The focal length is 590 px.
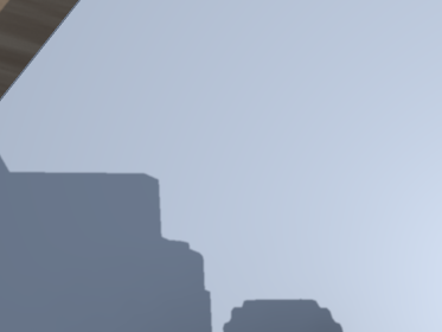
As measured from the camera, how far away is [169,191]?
0.162 meters

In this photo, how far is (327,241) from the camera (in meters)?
0.161

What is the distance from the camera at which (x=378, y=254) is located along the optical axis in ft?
0.525

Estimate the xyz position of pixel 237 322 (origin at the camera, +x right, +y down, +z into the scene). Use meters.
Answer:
(0.005, 0.043, 0.163)

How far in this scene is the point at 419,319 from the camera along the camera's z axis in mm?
160

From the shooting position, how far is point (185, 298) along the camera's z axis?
0.536 ft

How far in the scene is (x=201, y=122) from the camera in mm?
161

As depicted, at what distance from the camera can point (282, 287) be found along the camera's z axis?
0.162 metres

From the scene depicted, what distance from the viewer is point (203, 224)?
16.2cm

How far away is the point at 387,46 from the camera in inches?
6.21
